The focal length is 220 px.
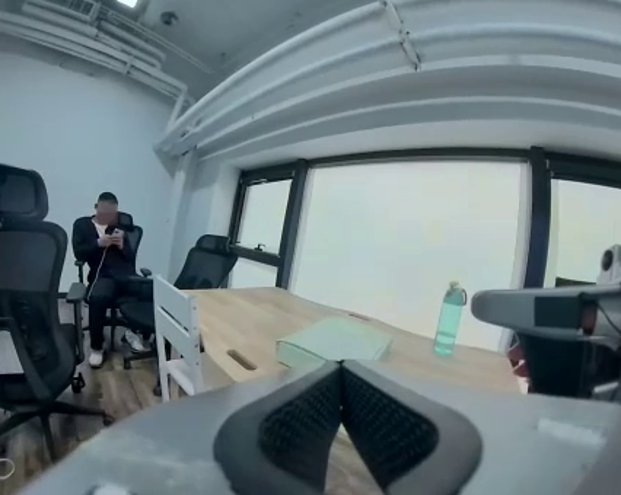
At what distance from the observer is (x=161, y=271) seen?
2.613 metres

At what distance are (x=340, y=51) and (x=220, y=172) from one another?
5.787 feet

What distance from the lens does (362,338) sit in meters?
0.637

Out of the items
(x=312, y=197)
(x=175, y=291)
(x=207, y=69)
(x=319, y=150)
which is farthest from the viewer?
(x=207, y=69)

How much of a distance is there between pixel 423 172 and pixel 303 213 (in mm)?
995

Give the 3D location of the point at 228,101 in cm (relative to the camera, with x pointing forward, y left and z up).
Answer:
(155.4, 68.9, 118.2)

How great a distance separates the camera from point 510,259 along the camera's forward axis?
2.892ft

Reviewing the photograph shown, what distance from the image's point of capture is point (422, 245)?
1.207m

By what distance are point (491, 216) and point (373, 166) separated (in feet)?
2.764

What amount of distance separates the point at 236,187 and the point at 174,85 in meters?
1.586

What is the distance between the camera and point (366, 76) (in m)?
0.973

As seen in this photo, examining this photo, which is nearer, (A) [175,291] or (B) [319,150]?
(A) [175,291]

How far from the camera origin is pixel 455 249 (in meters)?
1.081

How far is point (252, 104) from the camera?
4.631ft

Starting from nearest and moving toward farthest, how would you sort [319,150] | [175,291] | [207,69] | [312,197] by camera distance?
[175,291]
[319,150]
[312,197]
[207,69]

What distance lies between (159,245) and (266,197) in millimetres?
1695

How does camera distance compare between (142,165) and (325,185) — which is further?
(142,165)

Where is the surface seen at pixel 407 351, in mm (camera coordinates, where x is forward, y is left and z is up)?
(692, -340, -376)

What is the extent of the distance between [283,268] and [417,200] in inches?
45.32

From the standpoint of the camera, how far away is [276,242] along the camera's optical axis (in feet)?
6.654

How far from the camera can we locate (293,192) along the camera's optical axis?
1.828 metres

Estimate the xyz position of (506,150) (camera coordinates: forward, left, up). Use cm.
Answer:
(87.3, -106.4, 54.2)

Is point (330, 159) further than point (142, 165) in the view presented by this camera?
No
